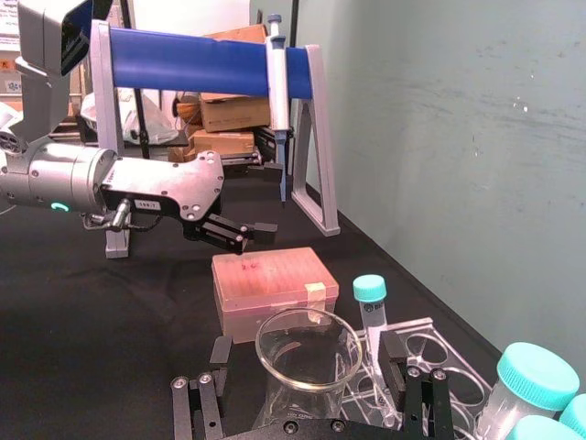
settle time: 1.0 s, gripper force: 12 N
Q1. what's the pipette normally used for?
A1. Measuring and transferring small liquid volumes

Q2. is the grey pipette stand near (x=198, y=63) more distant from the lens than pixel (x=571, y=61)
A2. no

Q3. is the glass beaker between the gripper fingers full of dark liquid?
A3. No, the beaker looks empty.

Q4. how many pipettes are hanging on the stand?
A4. Just one

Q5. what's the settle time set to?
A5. 1.0 s

